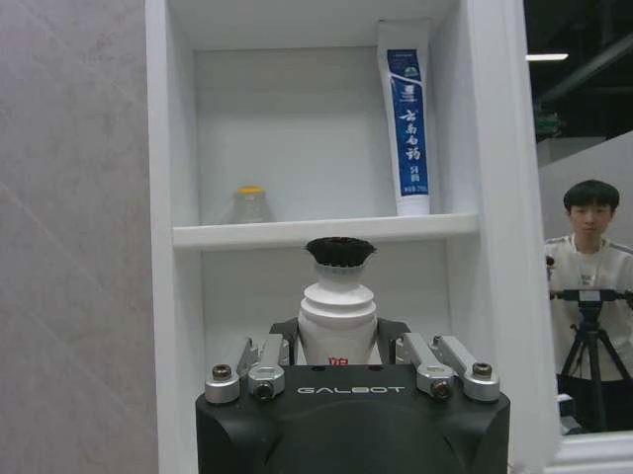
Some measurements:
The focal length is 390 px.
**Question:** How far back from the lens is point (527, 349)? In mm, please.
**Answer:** Approximately 306 mm.

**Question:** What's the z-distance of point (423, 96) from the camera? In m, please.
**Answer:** I'd estimate 0.381 m.

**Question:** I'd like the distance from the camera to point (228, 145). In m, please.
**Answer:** I'd say 0.427 m.

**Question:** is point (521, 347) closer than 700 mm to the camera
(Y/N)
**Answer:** Y

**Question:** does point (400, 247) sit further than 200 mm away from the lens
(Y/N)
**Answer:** Y

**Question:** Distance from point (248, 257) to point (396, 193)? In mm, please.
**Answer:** Roughly 171 mm in a straight line.

